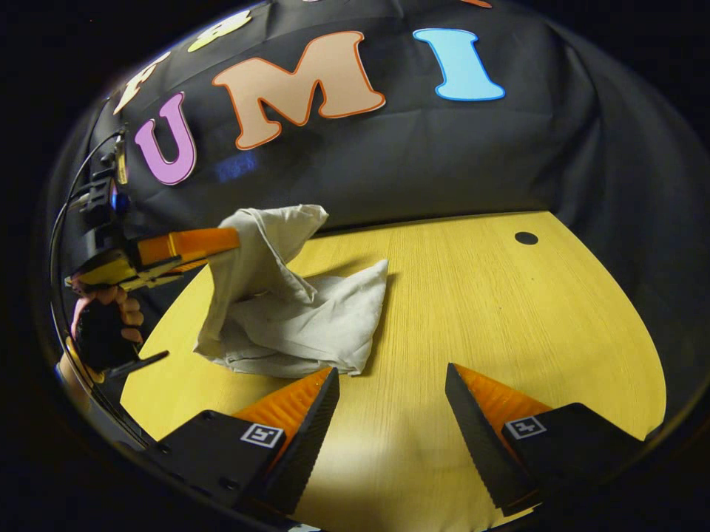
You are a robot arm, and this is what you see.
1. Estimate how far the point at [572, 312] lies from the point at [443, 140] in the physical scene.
462 millimetres.
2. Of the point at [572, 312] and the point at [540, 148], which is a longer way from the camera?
The point at [540, 148].
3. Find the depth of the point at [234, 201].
596 millimetres.
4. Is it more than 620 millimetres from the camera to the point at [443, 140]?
No.
